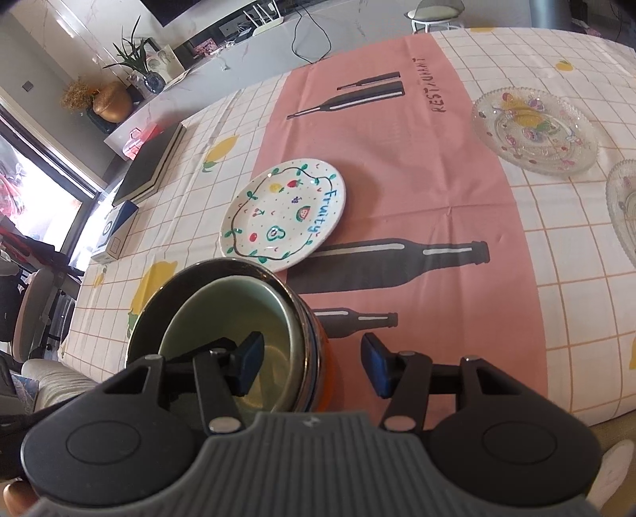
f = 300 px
The z-distance from the camera to the point at [433, 135] is 11 inches.
From where the picture was taken, the fruit plate located at [284, 217] is about 11 inches away.
The point at [146, 41] has a depth from the camera of 52 inches.
Measured in 3D, the distance from the point at [73, 144] to the fruit plate located at [284, 217] is 100 inches.
Of the point at [82, 156] and the point at [118, 367], nearest the camera position is the point at [118, 367].
